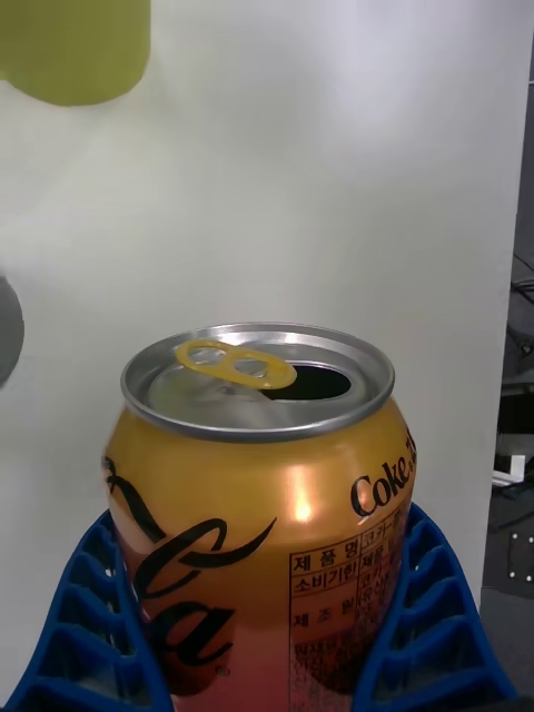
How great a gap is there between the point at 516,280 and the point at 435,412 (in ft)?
3.80

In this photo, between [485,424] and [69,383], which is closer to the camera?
[69,383]

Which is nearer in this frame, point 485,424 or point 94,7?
point 94,7

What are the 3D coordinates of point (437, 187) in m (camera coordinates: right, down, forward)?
(0.191, -0.190, 0.481)

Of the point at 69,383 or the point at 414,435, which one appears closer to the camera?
the point at 69,383

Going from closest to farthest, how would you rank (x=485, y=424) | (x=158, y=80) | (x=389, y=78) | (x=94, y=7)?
(x=94, y=7)
(x=485, y=424)
(x=158, y=80)
(x=389, y=78)

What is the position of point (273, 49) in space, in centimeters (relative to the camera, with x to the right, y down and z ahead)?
(0.9, -35.0, 49.0)

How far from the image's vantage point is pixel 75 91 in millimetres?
414

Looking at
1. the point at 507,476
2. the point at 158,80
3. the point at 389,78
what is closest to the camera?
the point at 158,80

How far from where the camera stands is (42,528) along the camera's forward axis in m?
0.34

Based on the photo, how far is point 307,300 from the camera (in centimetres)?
42.0

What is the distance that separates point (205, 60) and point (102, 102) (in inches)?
4.85

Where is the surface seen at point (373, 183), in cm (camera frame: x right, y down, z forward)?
(11.6, -18.9, 46.8)

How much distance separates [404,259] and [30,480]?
399 millimetres

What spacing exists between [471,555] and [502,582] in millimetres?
1024

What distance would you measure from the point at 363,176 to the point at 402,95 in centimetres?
12.9

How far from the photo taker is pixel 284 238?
17.05 inches

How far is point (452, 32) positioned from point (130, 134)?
426 millimetres

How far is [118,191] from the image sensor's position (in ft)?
1.37

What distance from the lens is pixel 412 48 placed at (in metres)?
0.53

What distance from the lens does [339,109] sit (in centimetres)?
48.5

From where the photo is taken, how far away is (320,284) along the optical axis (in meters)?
0.43

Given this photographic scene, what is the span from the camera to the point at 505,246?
1.569 feet
